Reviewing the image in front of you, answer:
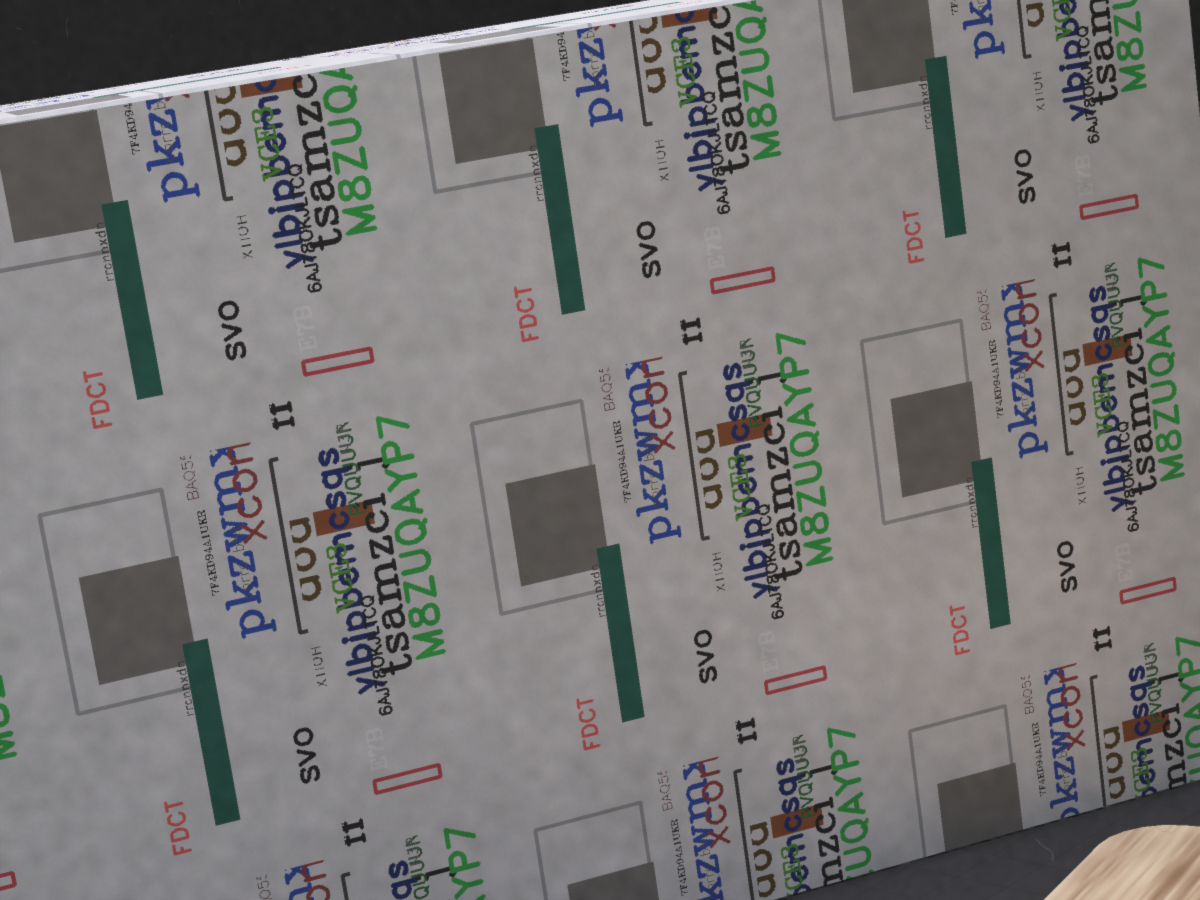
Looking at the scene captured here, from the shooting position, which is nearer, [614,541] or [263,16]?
[614,541]

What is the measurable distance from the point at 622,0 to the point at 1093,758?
33.8cm

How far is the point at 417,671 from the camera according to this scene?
0.51m

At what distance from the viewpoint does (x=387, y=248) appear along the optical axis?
1.627ft

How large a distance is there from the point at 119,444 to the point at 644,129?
119mm

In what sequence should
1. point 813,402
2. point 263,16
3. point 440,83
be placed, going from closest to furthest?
point 440,83
point 813,402
point 263,16

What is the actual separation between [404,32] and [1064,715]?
304 millimetres

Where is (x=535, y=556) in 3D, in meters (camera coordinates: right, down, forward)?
(-0.013, 0.021, 0.516)

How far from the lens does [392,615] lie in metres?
0.51

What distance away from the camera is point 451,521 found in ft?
1.67

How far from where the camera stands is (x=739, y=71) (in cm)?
51.5

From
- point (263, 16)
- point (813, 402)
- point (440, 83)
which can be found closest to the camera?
point (440, 83)

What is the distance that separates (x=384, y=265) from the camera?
0.50 metres

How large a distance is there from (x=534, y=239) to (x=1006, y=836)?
0.17 m

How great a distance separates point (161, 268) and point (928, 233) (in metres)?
0.16

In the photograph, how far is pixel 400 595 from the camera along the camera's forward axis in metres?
0.51

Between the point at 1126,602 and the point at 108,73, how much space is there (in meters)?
0.30

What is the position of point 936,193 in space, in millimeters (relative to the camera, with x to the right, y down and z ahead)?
(69, -53, 534)

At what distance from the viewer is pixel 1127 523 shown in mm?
562

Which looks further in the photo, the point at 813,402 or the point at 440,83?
the point at 813,402

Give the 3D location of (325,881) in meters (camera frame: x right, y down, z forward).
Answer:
(-0.054, 0.085, 0.511)

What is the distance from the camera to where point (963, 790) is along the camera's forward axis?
21.96 inches
